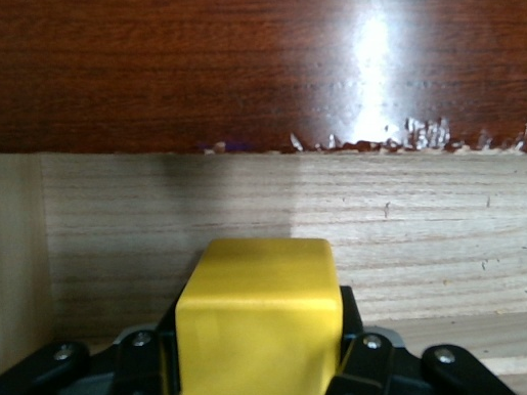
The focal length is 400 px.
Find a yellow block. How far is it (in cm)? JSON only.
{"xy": [258, 312], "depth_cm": 11.6}
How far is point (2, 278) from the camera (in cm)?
16.0
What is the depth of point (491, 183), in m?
0.212
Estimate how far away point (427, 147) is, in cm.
11.8
